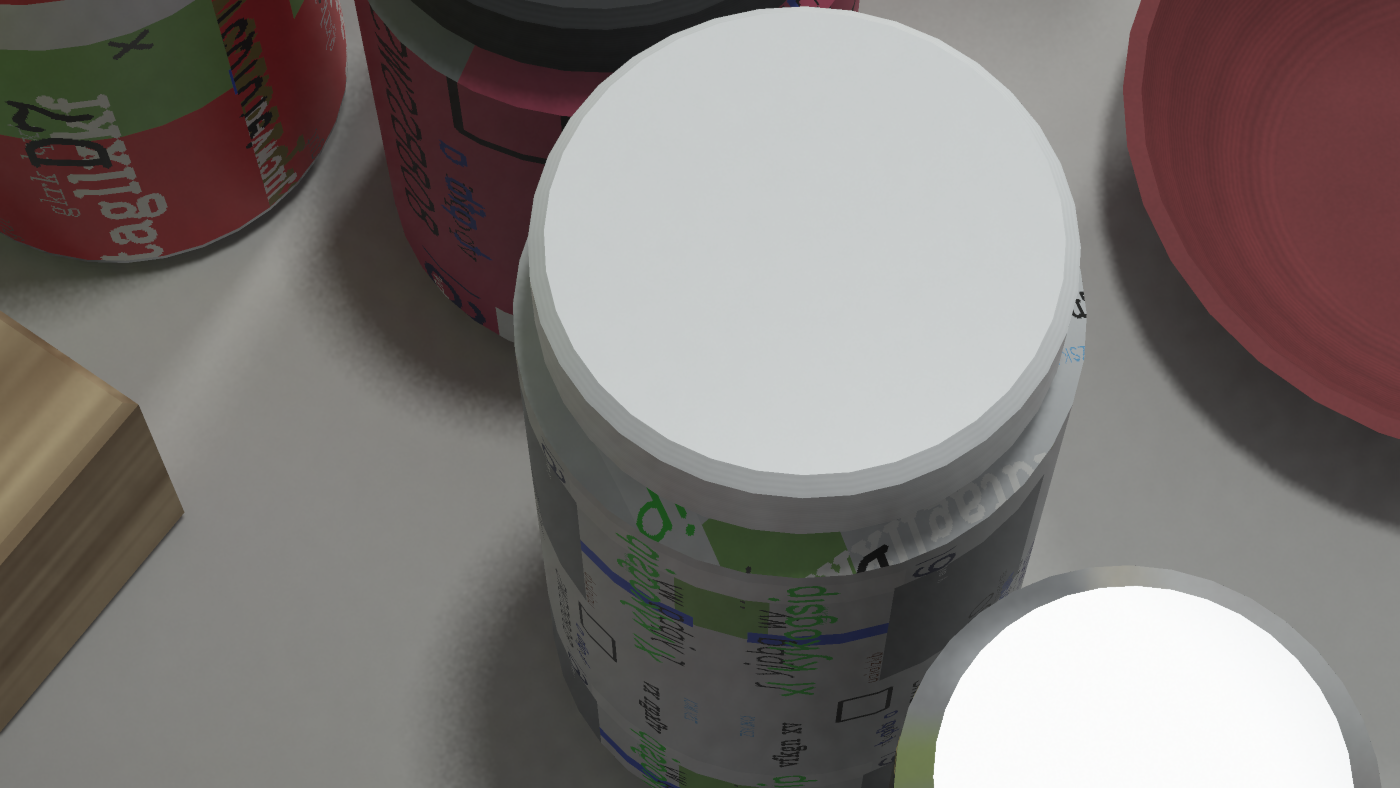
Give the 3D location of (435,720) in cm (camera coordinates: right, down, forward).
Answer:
(-4.1, 5.1, 45.7)

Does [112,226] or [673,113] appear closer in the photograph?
[673,113]

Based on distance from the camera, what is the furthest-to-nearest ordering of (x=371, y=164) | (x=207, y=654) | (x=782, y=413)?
(x=371, y=164) > (x=207, y=654) > (x=782, y=413)

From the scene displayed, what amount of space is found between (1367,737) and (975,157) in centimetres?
8.2

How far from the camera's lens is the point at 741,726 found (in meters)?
0.401

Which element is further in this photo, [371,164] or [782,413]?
[371,164]

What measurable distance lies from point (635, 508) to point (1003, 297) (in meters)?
0.051

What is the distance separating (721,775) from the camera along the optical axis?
42.4 cm

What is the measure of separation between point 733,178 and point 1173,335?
15.6cm

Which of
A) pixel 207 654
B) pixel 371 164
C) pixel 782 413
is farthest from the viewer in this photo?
pixel 371 164

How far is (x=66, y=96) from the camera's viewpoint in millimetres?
436

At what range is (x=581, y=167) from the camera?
34.8cm

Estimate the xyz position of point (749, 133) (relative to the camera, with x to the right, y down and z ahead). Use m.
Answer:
(0.006, -0.031, 0.350)

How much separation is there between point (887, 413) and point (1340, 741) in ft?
0.204

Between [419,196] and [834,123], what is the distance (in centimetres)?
11.9

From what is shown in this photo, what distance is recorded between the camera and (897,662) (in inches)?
15.10

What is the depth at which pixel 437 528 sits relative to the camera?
470 mm

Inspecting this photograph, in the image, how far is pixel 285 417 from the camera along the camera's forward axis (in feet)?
1.569

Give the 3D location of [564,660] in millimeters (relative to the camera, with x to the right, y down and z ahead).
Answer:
(-20, 40, 442)

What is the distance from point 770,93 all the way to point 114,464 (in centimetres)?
13.5

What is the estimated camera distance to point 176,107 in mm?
447

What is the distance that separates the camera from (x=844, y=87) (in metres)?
0.353
